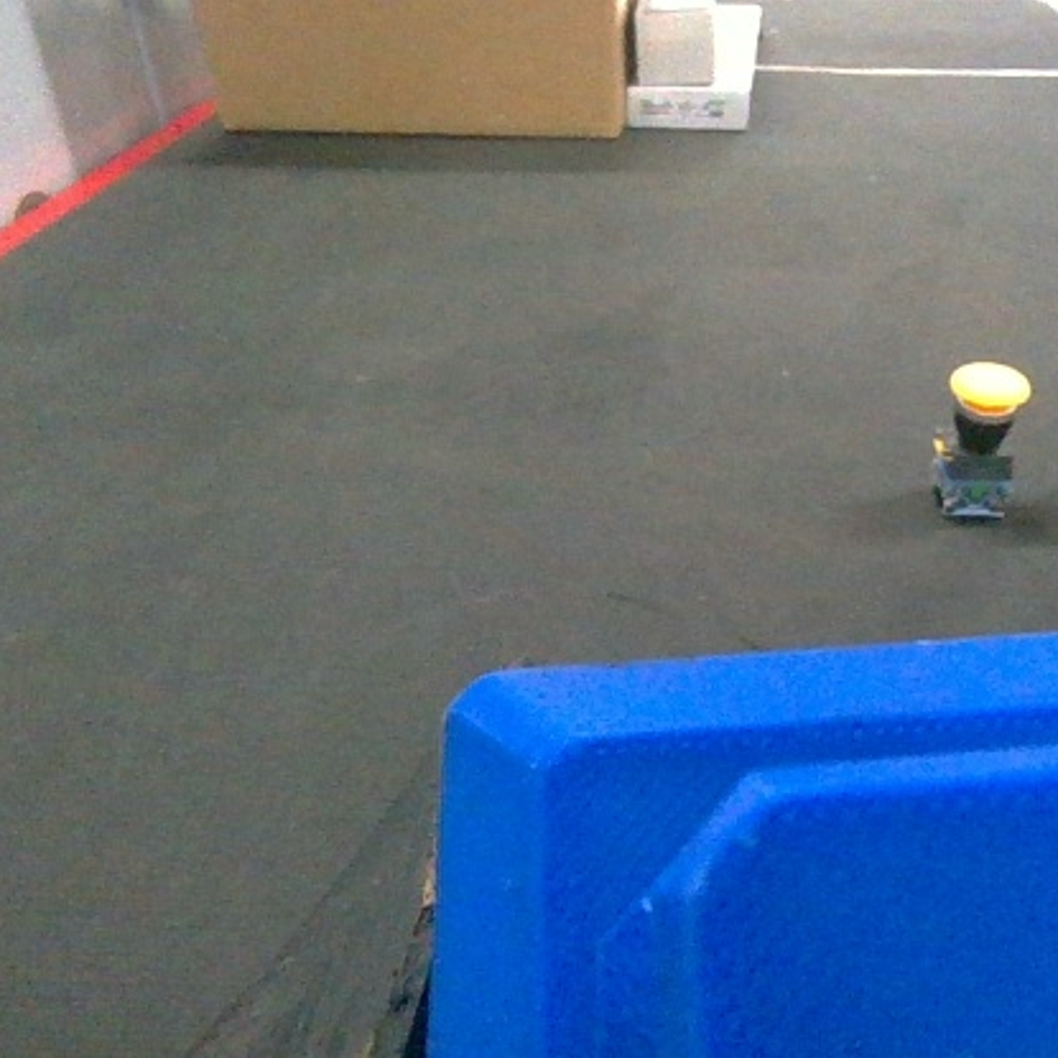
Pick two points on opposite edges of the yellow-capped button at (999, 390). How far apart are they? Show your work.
True size: about 3.8 cm
Opposite edges: (952, 390), (1031, 390)
Size in pixels = 1031 - 952 = 79 px
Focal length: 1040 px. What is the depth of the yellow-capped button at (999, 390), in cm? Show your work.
Depth = focal length * true size / size in pixels = 1040 * 3.8 / 79 = 50.0 cm
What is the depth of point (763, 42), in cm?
158.3
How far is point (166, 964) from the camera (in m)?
0.351
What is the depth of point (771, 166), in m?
1.067
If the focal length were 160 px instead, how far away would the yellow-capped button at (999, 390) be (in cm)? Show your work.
Depth = focal length * true size / size in pixels = 160 * 3.8 / 79 = 7.7 cm
